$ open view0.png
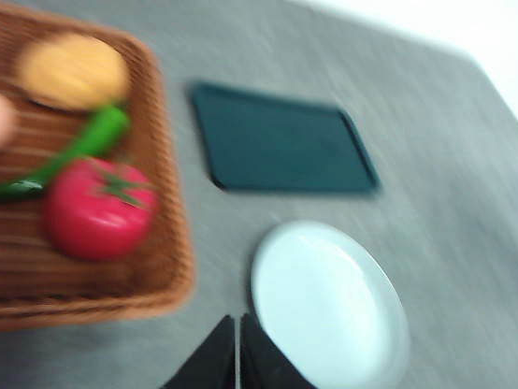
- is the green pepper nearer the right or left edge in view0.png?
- left
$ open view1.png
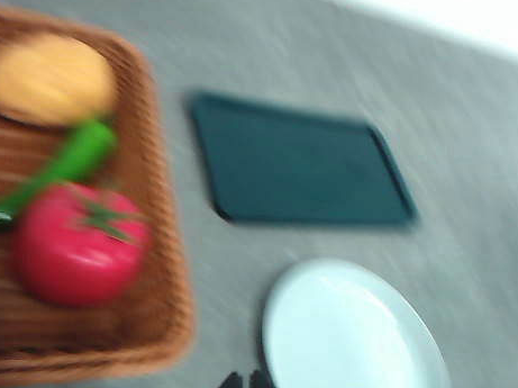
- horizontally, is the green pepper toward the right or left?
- left
